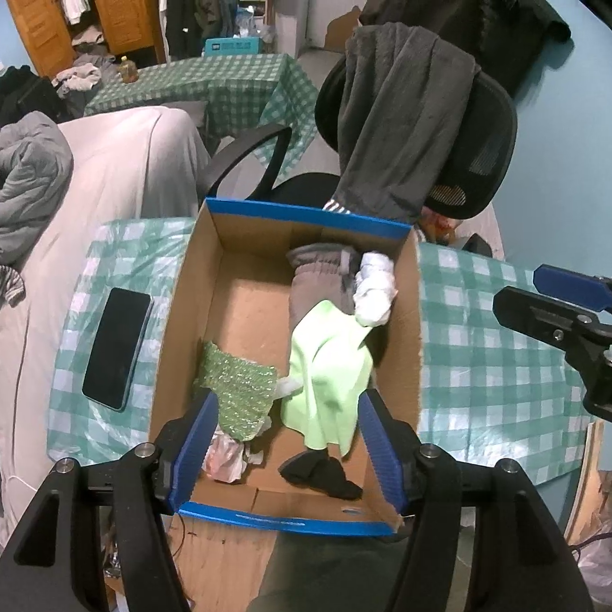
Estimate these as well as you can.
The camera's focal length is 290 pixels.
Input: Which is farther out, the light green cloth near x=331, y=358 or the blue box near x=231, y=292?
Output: the blue box
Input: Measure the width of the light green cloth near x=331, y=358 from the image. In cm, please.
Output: approximately 8.3 cm
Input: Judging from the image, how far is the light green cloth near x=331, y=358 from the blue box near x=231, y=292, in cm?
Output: approximately 16.1 cm
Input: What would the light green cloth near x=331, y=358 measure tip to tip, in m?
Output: approximately 0.152 m
